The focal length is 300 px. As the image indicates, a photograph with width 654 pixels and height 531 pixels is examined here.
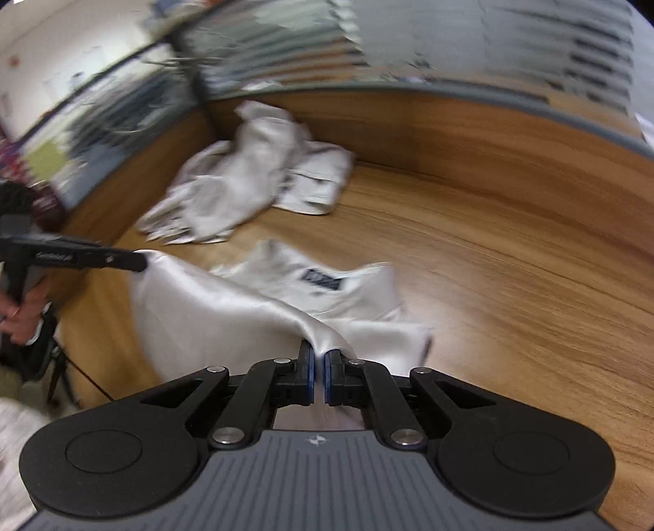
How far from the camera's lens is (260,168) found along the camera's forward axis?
0.488 metres

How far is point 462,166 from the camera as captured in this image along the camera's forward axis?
36.9cm

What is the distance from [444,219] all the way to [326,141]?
264 mm

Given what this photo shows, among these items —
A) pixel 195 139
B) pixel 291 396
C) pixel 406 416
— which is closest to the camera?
pixel 406 416

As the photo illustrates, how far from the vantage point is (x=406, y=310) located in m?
0.315

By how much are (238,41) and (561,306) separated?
0.676 m

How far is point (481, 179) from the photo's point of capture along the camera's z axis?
1.184 feet

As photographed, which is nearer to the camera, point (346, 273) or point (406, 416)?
point (406, 416)

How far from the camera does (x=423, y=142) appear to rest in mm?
385

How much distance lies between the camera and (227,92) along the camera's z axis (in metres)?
0.586

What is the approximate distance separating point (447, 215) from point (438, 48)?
224 mm

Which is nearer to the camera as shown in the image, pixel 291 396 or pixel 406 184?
pixel 291 396

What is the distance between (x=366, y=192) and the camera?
0.450 m

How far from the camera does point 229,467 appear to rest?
4.7cm

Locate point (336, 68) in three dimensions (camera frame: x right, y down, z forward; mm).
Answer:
(32, -324, 402)

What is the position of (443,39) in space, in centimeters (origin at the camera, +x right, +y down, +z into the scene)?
(15.4, -28.2, 26.1)

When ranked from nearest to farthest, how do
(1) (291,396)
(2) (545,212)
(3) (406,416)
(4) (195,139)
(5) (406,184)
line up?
(3) (406,416)
(1) (291,396)
(2) (545,212)
(5) (406,184)
(4) (195,139)

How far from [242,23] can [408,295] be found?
55.5 cm

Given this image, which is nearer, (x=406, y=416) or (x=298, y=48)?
(x=406, y=416)

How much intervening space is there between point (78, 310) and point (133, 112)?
18.13 inches

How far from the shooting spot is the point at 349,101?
1.363 ft

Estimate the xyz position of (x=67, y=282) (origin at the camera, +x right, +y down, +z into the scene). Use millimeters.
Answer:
(-586, 19, 539)

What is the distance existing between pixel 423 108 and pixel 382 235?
0.607ft
